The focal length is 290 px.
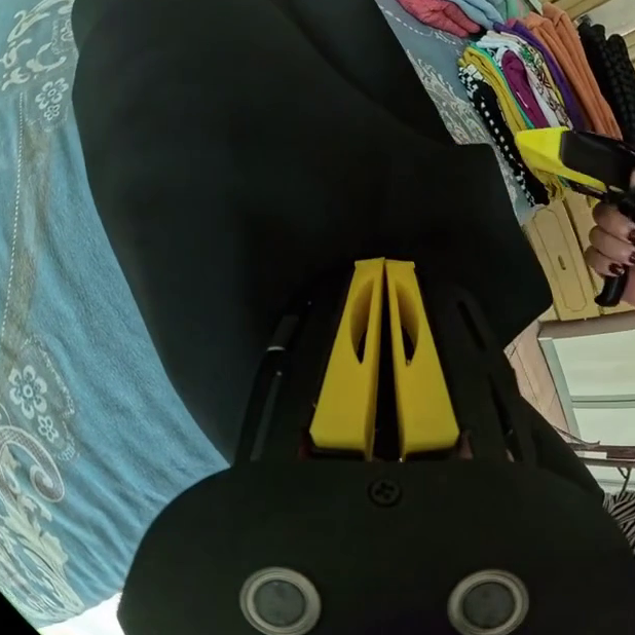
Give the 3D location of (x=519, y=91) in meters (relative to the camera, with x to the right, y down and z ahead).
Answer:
(0.385, -0.450, 0.360)

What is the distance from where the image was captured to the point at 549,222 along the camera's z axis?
3.645ft

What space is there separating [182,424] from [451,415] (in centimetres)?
21.5

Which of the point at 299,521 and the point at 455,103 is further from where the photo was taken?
the point at 455,103

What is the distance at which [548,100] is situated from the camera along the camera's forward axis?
0.332 meters

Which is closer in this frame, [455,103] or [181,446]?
[181,446]

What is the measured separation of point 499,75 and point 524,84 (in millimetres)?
57

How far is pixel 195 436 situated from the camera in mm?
218

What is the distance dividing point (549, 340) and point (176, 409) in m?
1.943

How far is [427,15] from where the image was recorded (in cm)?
37.8

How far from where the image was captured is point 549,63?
0.933 ft

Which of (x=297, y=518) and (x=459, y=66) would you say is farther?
(x=459, y=66)

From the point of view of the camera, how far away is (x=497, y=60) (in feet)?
1.154

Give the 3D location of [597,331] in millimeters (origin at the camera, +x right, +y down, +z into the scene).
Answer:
(1490, 140, 1077)

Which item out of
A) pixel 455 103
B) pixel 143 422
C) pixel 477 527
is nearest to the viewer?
pixel 477 527

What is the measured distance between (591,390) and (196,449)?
2150 millimetres

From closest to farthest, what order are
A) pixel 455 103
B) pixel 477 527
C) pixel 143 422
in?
pixel 477 527, pixel 143 422, pixel 455 103

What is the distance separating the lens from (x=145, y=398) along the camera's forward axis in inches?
8.23

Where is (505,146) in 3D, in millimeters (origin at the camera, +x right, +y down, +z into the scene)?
(383, -357, 445)

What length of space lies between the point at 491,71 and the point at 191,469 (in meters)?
0.787

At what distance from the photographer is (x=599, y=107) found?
27.6 cm

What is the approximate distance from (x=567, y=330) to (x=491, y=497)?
6.251 feet

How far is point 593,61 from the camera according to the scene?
0.333 m
